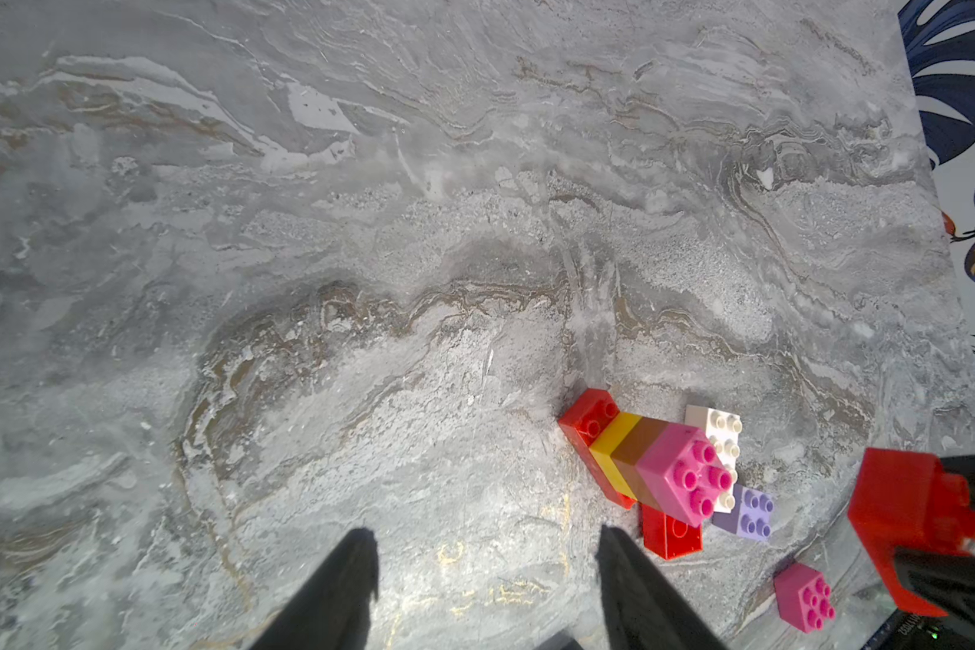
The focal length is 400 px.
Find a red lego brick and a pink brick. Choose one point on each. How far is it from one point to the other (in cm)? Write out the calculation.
Red lego brick: pixel (672, 540), depth ≈ 25.4 cm
Pink brick: pixel (680, 468), depth ≈ 18.8 cm
Offset in the image plane ≈ 7.1 cm
Depth offset = 25.4 − 18.8 = 6.6 cm
Distance = √(offset in the image plane² + depth offset²) = √(7.1² + 6.6²) = 9.7 cm
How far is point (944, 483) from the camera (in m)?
0.152
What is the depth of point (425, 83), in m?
0.229
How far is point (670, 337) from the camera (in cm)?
28.7
